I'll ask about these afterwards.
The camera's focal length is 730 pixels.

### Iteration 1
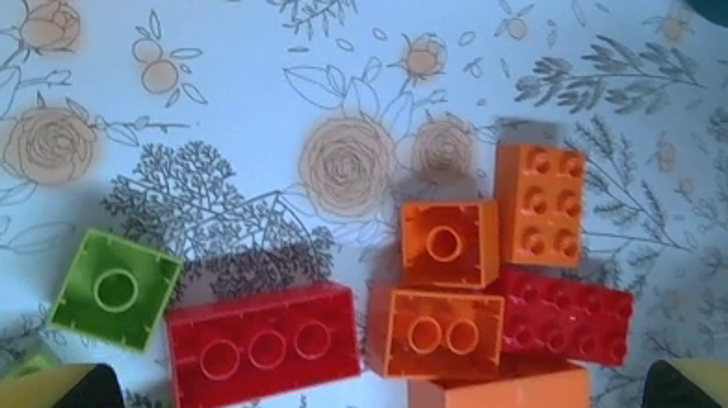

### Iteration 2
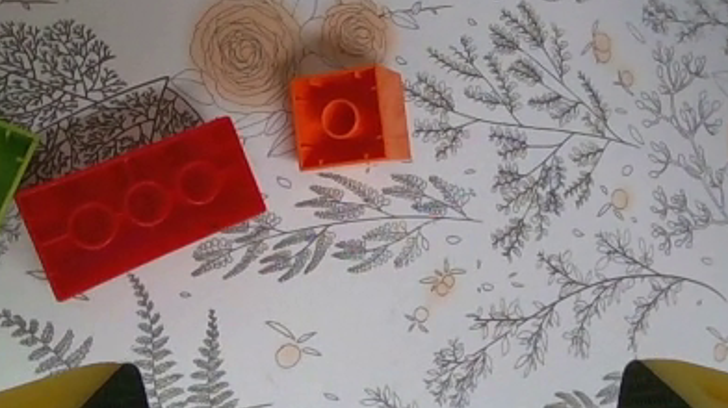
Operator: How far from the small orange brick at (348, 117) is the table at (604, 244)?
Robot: 0.14 metres.
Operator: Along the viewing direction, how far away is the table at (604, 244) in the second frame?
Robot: 0.31 metres.
